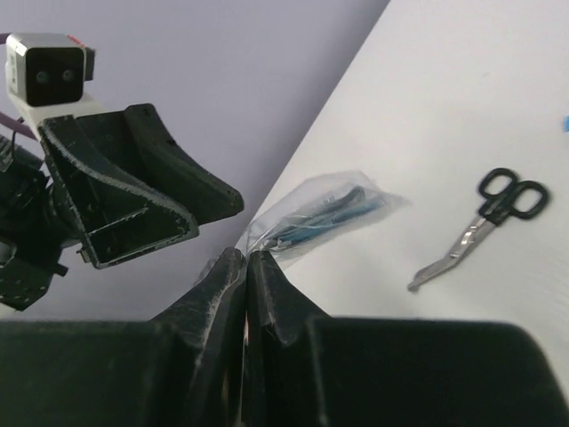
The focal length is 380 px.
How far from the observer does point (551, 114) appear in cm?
35.5

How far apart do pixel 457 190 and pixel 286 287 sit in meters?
0.35

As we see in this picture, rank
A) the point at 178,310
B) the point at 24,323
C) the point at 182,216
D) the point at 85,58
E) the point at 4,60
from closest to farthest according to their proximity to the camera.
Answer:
the point at 24,323, the point at 178,310, the point at 182,216, the point at 85,58, the point at 4,60

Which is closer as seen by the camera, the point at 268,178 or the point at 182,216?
the point at 182,216

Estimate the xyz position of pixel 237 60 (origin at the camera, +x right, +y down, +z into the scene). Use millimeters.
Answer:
(-82, -265, 659)

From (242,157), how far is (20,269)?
477 mm

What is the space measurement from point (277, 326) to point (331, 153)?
55.5cm

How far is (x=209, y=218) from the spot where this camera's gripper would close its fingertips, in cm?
10.8

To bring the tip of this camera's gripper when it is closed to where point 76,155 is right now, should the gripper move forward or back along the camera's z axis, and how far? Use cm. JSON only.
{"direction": "forward", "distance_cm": 7.2}

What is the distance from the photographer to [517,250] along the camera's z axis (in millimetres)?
331

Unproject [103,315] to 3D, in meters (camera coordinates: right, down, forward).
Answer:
(-0.381, 0.214, 0.776)

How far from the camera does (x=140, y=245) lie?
230 millimetres

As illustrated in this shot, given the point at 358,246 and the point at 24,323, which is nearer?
the point at 24,323

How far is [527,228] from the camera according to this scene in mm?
331

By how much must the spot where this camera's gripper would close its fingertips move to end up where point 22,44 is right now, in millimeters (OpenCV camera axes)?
(-151, -125, 79)

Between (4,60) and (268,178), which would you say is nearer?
(4,60)

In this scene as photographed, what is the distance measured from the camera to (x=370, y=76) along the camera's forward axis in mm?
612

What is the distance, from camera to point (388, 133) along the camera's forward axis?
52.1cm

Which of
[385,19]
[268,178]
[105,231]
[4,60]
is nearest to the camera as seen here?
[105,231]

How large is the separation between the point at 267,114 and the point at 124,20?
0.28 meters

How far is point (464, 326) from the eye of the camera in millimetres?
36

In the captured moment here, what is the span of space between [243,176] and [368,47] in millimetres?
319

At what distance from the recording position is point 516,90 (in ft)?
1.29

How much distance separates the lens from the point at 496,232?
351 millimetres

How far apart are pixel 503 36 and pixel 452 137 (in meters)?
0.12

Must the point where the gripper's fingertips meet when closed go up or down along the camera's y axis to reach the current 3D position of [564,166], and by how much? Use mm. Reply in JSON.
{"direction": "up", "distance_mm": 56}

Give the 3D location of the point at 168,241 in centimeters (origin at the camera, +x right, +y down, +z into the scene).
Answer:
(-6.7, 1.6, 21.7)
